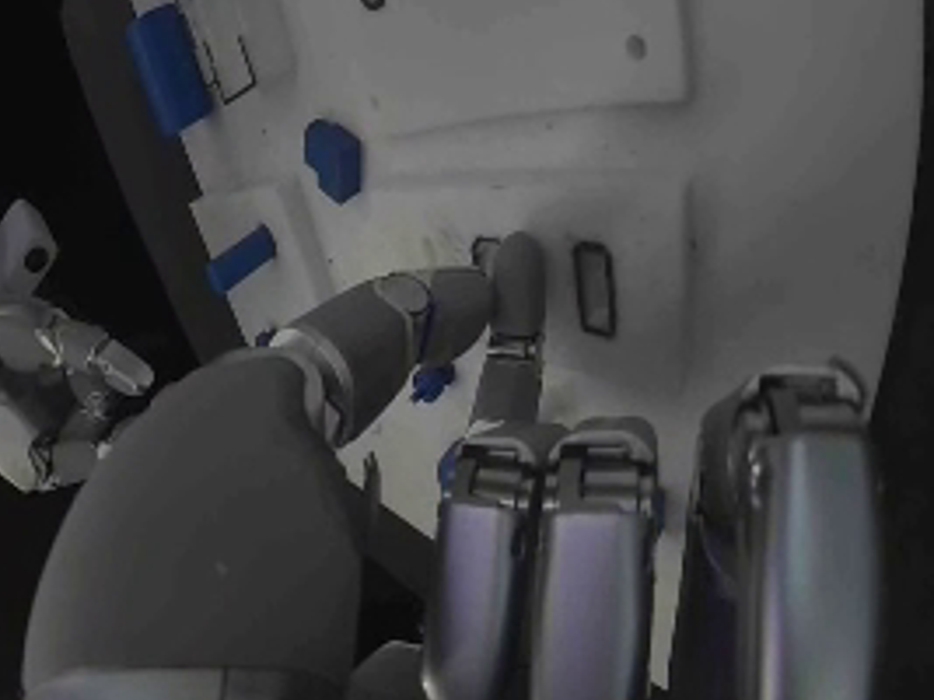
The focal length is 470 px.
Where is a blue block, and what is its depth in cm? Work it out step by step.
Position in the image: (162, 50)
Edges: (148, 11), (187, 123)
Span in the image = √((187 - 148)² + (123 - 11)²) = 119 px
True span ≈ 5.8 cm
Depth = focal length · true span / span in the image = 470 · 5.8 / 119 = 22.9 cm
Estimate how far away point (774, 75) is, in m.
0.07
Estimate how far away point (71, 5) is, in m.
0.40
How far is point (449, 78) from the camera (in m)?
0.12
